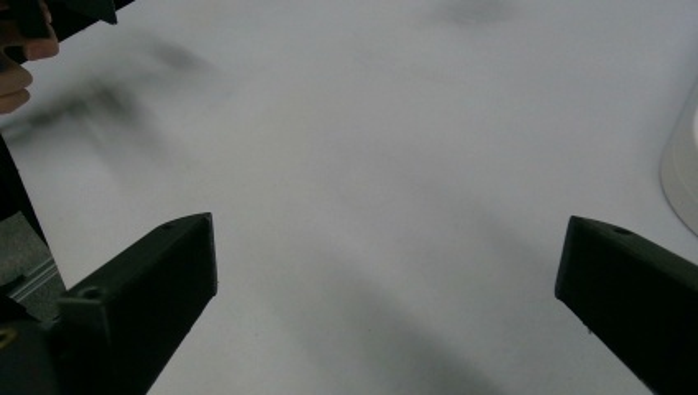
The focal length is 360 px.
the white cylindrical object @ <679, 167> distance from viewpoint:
156 mm.
